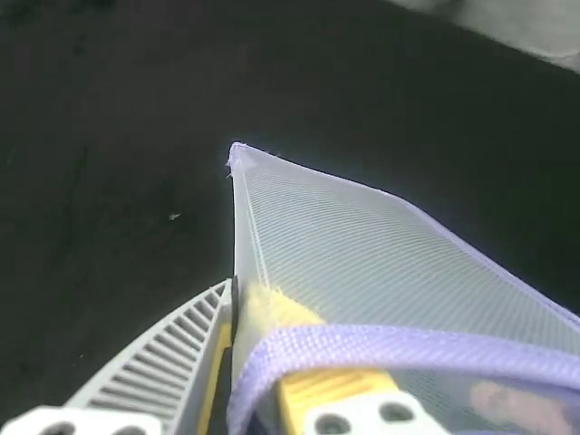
How distant is the point at 292,131 from the point at 151,269? Use mm.
141
closer one? the point at 21,19 / the point at 151,269
point at 151,269
At what distance from the camera does the point at 336,145 appear? Use mm.
308
